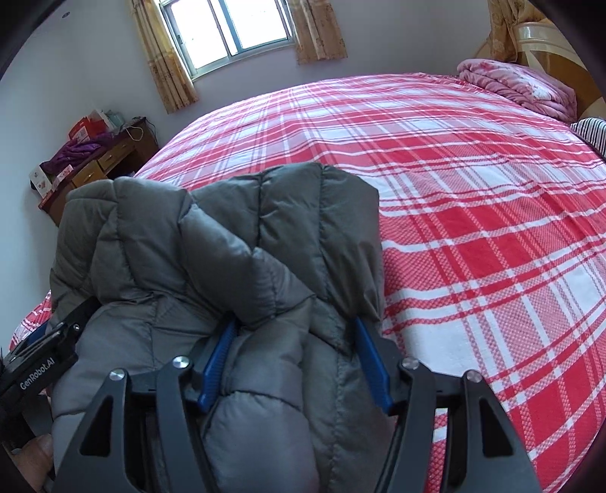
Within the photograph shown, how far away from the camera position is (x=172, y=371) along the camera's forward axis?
65mm

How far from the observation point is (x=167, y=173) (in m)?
0.45

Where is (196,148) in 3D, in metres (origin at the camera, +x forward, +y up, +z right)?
(0.528, 0.295, -0.268)

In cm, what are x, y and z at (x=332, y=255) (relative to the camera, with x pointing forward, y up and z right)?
(11.3, 0.2, 1.7)

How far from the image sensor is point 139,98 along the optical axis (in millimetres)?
1436

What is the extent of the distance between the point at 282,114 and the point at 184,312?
563mm

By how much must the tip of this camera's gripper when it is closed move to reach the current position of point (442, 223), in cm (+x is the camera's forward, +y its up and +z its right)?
(2.9, 6.5, 11.6)

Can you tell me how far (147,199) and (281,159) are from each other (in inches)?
9.13

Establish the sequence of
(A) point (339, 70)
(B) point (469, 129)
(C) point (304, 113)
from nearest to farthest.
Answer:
(B) point (469, 129) → (C) point (304, 113) → (A) point (339, 70)

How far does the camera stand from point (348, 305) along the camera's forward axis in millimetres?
110

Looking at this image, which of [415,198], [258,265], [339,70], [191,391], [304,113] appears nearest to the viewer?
[191,391]

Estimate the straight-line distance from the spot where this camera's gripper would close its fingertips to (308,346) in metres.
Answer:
0.03

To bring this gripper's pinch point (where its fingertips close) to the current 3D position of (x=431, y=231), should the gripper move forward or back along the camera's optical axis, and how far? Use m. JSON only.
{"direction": "forward", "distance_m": 0.027}

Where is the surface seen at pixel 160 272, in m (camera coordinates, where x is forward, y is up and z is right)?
(0.119, -0.008, -0.080)

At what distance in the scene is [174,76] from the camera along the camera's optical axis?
4.286 ft

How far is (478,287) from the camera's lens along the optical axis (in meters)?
0.12

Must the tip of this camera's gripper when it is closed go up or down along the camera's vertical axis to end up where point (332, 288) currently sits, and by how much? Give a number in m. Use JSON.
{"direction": "up", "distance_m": 0.022}

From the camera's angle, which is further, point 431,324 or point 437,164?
point 437,164

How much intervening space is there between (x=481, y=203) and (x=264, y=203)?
0.19 meters

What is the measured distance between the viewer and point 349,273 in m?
0.11

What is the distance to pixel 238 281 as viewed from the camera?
0.334 feet

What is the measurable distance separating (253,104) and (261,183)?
2.986 ft

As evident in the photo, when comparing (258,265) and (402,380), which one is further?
(258,265)

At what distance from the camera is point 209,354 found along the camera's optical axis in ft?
0.26

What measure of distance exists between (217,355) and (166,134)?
2.43 meters

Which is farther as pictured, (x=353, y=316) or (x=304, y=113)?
(x=304, y=113)

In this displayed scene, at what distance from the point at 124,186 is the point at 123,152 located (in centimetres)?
200.2
